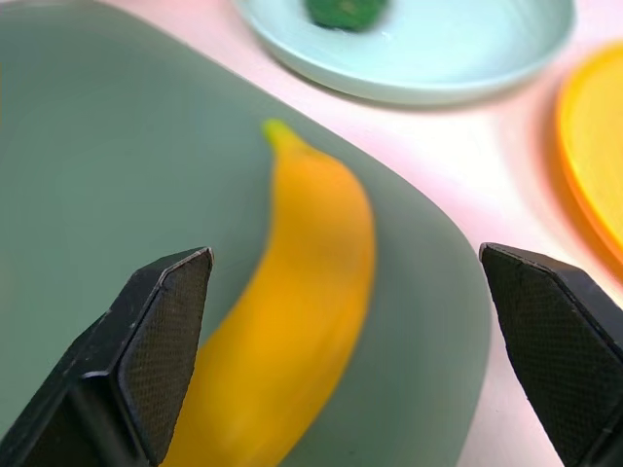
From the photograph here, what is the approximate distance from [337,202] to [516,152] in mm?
108

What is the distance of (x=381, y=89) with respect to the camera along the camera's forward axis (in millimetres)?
191

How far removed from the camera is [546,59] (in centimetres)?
19.2

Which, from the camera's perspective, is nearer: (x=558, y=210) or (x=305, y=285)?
(x=305, y=285)

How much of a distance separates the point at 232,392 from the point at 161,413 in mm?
29

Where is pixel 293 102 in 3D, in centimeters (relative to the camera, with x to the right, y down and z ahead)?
(-0.7, -6.6, 19.5)

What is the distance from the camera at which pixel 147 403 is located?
0.06 m

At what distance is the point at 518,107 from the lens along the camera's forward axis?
19.7cm

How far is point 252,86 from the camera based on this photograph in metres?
0.20

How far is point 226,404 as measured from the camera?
0.305ft

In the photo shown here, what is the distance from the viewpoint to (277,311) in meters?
0.11

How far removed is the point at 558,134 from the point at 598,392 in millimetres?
156

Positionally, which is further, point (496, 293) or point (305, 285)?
point (305, 285)

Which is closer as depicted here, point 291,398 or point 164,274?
point 164,274

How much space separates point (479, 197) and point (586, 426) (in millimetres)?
121

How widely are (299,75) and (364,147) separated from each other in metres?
0.06

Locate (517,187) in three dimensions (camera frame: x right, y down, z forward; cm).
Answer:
(9.5, -2.1, 17.2)

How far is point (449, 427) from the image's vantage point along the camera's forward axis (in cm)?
11.4

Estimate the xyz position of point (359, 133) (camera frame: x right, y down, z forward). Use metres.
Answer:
(0.026, -0.048, 0.186)

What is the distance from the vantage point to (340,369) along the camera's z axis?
10.7 centimetres

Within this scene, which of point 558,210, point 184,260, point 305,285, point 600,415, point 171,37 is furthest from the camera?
point 171,37

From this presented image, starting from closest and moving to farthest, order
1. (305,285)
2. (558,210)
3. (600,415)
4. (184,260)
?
(600,415)
(184,260)
(305,285)
(558,210)
